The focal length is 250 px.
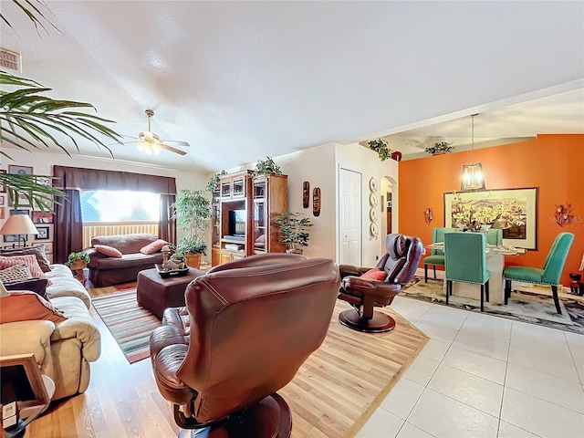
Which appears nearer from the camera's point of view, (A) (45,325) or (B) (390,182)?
(A) (45,325)

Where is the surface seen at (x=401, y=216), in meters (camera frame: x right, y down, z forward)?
(2.52, -0.05, 5.87)

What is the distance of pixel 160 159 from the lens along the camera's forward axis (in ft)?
19.5

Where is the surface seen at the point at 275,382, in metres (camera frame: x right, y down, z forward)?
(-0.08, 0.82, 1.27)

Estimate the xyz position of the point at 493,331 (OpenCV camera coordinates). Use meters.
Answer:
(2.17, 1.21, 2.74)

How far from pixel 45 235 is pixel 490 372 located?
22.8 feet

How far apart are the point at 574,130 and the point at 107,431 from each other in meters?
6.26

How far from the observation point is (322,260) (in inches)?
47.6

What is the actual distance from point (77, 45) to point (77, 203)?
318 centimetres

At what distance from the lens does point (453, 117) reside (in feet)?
10.2

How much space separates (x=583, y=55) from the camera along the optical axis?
2086mm

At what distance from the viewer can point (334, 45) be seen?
240 centimetres

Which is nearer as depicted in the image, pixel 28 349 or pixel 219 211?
pixel 28 349

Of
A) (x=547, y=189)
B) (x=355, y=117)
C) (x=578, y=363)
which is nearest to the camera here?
(x=578, y=363)

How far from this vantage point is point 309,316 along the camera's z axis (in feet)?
3.85

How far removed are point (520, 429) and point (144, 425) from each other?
225cm

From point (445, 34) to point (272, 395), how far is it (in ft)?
10.1

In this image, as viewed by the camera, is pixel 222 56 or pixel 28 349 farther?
pixel 222 56

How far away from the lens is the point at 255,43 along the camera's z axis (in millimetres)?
2572

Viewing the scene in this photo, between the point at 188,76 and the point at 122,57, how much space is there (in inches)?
32.0

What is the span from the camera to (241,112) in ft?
12.6

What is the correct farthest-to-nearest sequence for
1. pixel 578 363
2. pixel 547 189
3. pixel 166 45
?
pixel 547 189
pixel 166 45
pixel 578 363

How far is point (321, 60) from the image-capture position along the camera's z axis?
8.55 ft
